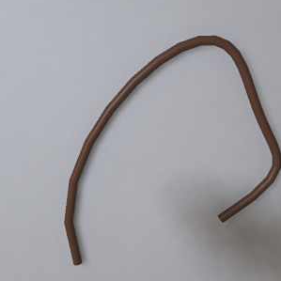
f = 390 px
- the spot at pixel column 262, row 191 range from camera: 0.225 metres.
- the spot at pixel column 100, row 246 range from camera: 0.239 metres.
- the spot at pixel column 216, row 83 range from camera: 0.213 metres.
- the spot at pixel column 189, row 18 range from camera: 0.204 metres.
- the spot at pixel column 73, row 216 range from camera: 0.233 metres.
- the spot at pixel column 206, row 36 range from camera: 0.203 metres.
